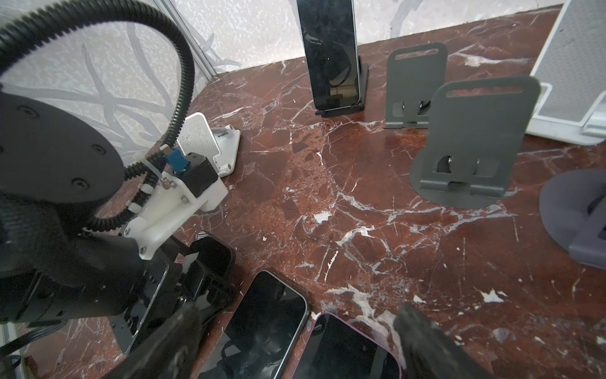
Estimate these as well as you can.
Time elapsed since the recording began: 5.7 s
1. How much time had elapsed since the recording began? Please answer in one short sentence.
The elapsed time was 5.7 seconds.
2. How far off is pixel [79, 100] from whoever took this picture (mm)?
516
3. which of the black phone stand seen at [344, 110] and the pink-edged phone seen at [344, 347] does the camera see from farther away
black phone stand
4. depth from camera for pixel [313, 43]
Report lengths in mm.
295
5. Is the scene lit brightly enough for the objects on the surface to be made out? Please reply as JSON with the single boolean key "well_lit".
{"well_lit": true}
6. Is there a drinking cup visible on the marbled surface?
No, there is not.
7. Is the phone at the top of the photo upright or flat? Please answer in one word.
Upright
